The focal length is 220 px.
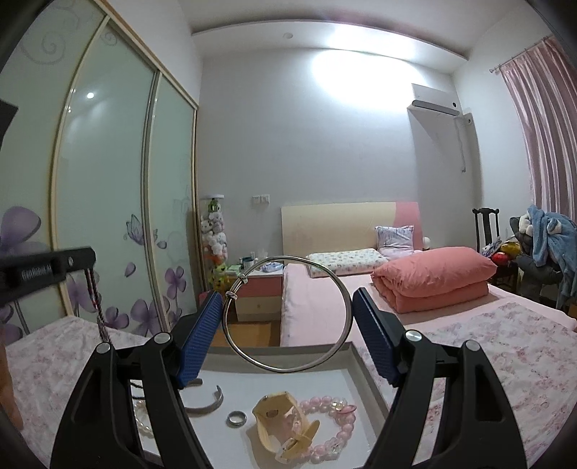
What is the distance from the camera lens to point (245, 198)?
2140 millimetres

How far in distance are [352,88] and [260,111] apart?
3.519 ft

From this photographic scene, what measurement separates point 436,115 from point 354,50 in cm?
132.1

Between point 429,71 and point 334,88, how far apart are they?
1.61 meters

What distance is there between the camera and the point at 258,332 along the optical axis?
170.2 centimetres

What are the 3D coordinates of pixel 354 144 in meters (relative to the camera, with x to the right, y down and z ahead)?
(0.680, -0.927, 2.091)

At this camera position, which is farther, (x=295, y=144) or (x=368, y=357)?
(x=295, y=144)

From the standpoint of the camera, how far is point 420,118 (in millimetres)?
2060

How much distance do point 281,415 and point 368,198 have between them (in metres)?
2.18

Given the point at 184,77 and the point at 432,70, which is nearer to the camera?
the point at 184,77

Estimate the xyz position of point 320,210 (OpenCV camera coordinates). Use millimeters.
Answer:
(300, -228, 2081)

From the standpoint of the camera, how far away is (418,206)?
2.11 m

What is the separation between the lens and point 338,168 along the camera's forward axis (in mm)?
2111

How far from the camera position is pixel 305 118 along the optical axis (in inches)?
81.85

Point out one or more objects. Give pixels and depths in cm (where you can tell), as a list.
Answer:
- pink bead bracelet (339,419)
- silver bangle (346,307)
- open silver cuff (217,404): 19.7 cm
- small silver ring (236,419)
- pink floral cloth (520,358)

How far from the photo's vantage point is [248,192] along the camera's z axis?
213.6 centimetres

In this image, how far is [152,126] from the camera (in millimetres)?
1260

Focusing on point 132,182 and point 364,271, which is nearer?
point 132,182
